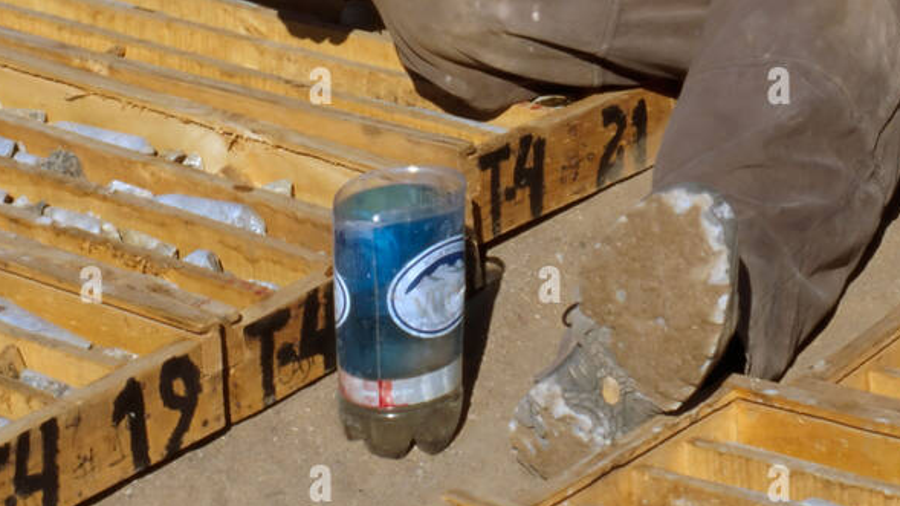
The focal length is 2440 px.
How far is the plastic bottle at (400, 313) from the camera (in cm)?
289.8
